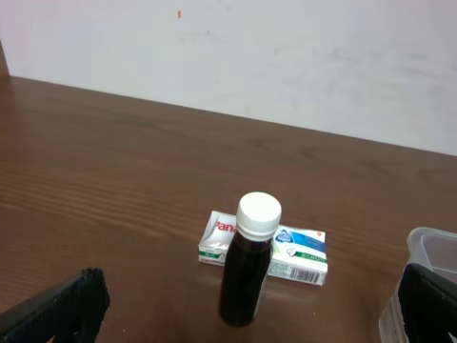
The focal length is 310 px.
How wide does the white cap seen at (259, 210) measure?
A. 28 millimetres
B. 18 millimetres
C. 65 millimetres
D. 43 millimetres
A. 28 millimetres
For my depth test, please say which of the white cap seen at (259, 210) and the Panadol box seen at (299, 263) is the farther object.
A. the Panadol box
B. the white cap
A. the Panadol box
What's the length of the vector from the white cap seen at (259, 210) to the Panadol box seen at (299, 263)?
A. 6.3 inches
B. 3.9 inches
B. 3.9 inches
